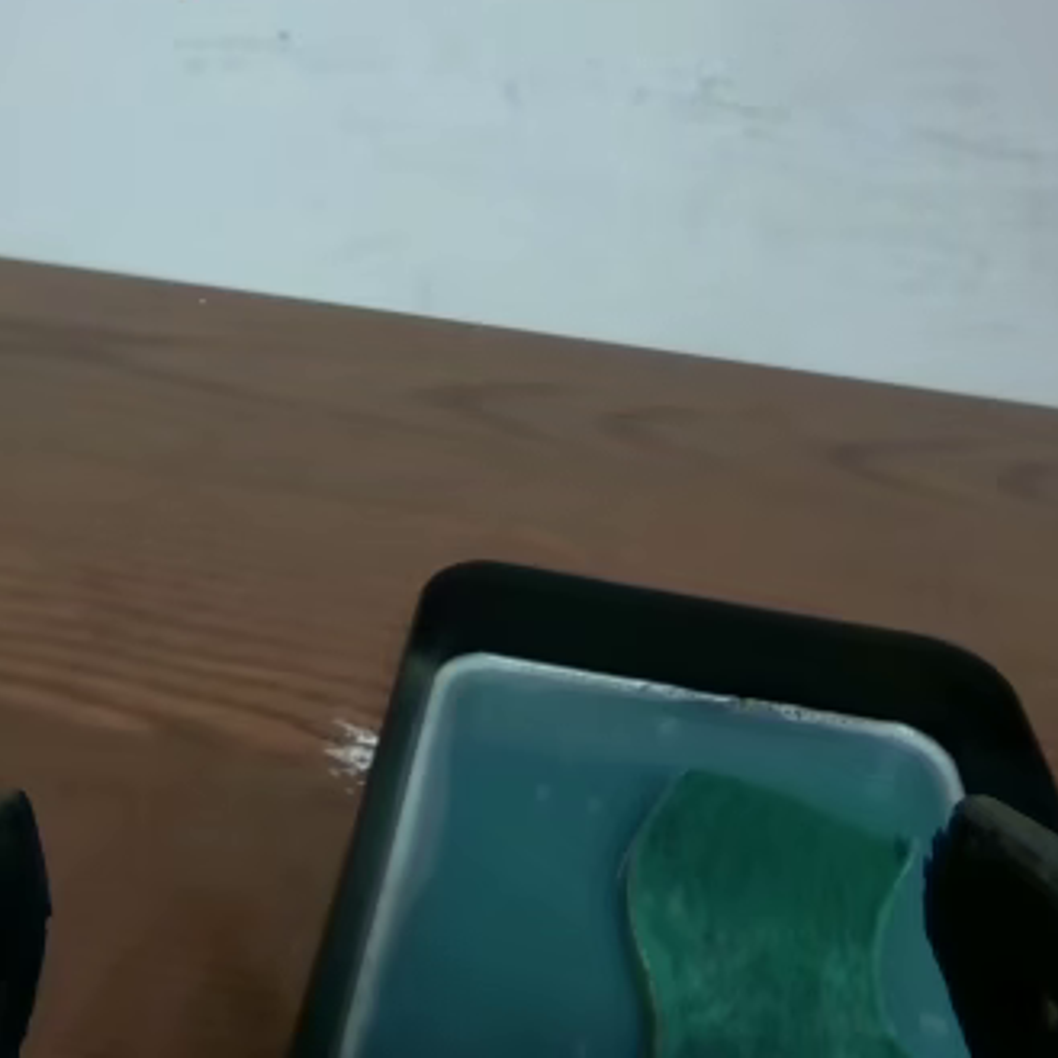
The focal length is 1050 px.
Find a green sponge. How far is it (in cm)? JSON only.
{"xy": [757, 879], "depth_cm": 26.1}
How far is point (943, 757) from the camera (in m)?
0.335
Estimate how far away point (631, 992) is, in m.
0.258
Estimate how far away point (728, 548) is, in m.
0.443
